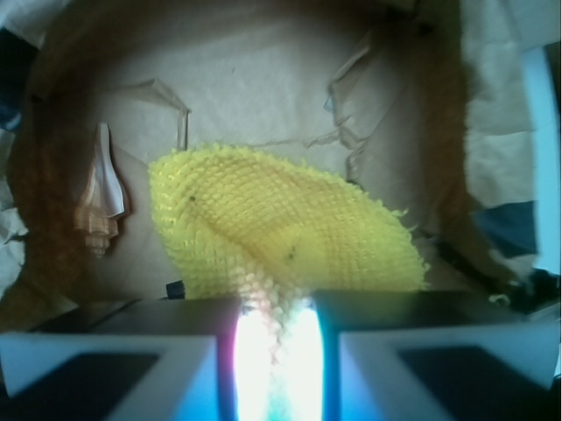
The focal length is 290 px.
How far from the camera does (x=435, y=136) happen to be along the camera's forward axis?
0.19 metres

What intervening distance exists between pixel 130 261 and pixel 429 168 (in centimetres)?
22.2

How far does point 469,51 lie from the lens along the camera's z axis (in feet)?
0.32

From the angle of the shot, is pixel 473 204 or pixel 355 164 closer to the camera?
pixel 473 204

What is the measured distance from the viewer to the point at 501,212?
4.21 inches

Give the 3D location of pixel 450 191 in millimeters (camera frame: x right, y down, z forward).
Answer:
(123, -16, 189)

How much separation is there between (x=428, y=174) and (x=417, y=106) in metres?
0.05

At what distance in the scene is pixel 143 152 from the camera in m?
0.19

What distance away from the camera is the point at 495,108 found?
0.329 feet

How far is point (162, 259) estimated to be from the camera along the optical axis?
0.21 metres

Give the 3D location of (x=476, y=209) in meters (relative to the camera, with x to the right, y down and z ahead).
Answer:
(0.084, -0.002, 0.112)

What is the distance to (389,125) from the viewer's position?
19.7cm

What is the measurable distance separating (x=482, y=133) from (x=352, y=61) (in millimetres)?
113

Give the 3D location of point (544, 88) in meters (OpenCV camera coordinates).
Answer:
(0.215, -0.098, 0.196)

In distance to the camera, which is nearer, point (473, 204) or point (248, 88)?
point (473, 204)

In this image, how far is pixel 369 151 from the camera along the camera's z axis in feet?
0.66

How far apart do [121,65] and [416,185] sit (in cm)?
21.5

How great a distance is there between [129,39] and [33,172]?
0.334ft

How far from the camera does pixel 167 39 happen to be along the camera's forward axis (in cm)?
17.7

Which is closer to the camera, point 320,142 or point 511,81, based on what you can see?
point 511,81

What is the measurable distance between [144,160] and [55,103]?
0.07 meters
